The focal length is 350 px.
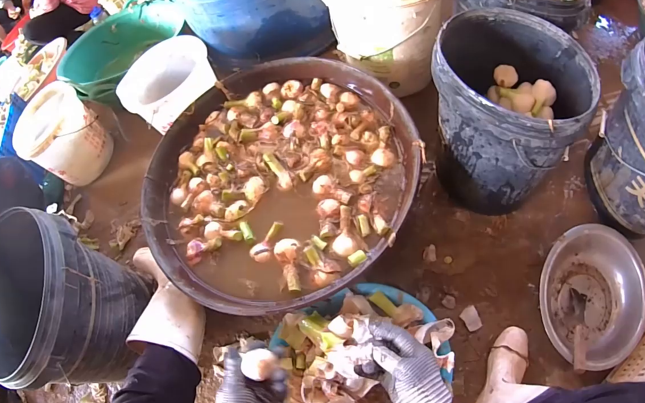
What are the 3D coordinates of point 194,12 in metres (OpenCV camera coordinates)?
(-0.356, -0.541, 0.853)

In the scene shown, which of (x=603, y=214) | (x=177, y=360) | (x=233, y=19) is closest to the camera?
(x=177, y=360)

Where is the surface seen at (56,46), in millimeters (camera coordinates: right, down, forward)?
(-1397, -826, 1343)

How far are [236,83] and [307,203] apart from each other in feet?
1.29

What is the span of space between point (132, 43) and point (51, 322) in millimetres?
1281

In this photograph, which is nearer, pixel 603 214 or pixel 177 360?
pixel 177 360

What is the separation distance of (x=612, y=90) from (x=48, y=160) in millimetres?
1802

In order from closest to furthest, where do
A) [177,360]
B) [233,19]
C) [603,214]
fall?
[177,360] → [603,214] → [233,19]

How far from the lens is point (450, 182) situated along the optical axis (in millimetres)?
769

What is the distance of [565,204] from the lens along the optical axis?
2.458 feet

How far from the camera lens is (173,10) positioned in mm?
1234

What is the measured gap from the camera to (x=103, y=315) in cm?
55.5

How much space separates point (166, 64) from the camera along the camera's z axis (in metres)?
0.95

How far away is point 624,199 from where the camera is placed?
589 mm

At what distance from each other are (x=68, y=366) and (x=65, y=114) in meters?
0.76

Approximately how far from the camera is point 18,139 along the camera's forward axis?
2.701 ft

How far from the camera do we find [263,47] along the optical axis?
1019 mm

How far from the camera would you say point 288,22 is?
0.92 meters

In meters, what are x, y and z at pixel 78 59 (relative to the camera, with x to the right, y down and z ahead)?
(-1.010, -0.597, 1.125)

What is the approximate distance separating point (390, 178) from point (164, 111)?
1.894ft

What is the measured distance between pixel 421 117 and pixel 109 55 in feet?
4.29

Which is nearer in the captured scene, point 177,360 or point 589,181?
point 177,360

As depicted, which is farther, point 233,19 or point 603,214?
point 233,19
